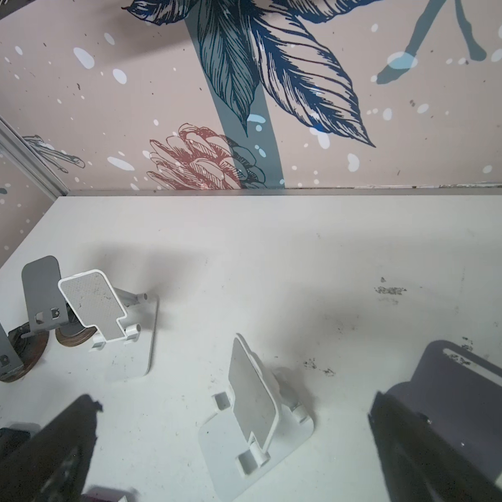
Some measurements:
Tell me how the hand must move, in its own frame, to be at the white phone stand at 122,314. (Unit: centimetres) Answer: Left 14.4 cm, then down 13.8 cm, then forward 21.6 cm.
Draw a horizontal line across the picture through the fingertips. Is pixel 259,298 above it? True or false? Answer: True.
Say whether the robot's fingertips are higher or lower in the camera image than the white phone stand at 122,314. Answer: Lower.
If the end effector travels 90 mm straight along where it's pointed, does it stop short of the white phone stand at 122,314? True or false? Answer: True.
